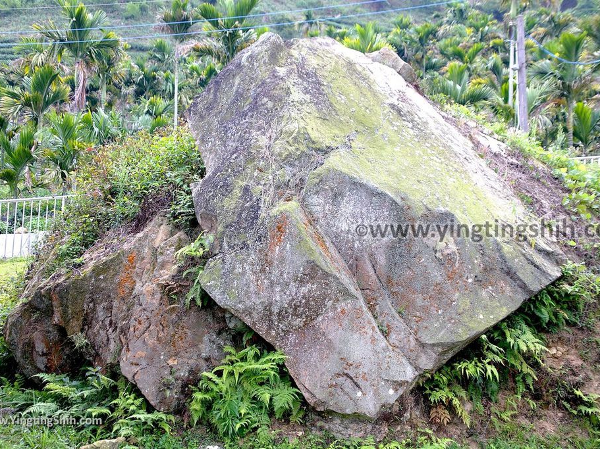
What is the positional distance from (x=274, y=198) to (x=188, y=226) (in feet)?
4.39

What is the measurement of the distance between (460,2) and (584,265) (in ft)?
127

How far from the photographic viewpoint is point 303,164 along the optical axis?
5.72 meters

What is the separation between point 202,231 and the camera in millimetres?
6062

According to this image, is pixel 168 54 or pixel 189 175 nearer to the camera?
pixel 189 175

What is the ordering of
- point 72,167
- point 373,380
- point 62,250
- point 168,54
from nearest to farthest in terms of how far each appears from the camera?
point 373,380, point 62,250, point 72,167, point 168,54

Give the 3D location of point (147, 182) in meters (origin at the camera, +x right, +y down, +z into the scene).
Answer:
(-2.09, -0.58, 6.90)

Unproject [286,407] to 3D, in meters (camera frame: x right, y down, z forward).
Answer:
(-0.13, 1.78, 4.90)

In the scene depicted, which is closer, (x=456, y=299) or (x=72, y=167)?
(x=456, y=299)

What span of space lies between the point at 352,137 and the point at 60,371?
14.7 feet

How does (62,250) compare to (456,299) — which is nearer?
(456,299)

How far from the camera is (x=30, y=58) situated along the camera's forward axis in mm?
21900

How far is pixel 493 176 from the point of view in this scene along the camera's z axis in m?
6.53

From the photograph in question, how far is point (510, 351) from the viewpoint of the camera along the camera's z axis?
205 inches

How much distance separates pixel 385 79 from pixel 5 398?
6447 mm

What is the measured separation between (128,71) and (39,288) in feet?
97.3

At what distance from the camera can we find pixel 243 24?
1913cm

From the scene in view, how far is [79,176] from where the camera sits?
7990 millimetres

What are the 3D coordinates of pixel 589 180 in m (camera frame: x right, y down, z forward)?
(4.11, -0.63, 7.18)

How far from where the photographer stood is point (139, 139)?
8457 mm

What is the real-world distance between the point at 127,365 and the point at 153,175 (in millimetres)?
2746

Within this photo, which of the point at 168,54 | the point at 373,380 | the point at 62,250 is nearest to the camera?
the point at 373,380

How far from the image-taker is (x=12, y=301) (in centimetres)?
713
